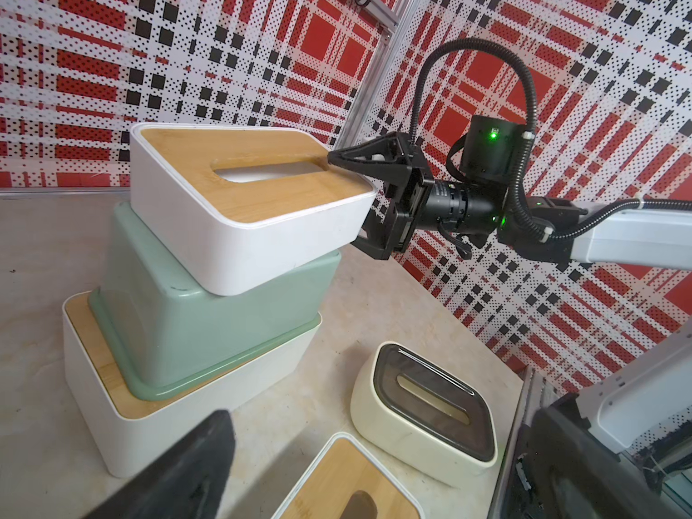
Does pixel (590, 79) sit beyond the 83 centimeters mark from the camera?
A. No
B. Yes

A

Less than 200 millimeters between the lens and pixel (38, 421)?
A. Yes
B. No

B

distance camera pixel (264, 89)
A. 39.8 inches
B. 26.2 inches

B

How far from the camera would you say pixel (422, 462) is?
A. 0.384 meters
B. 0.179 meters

A

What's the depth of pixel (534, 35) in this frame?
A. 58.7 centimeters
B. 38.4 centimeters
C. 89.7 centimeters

A

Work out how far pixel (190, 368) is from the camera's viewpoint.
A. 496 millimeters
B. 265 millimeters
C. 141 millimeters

B

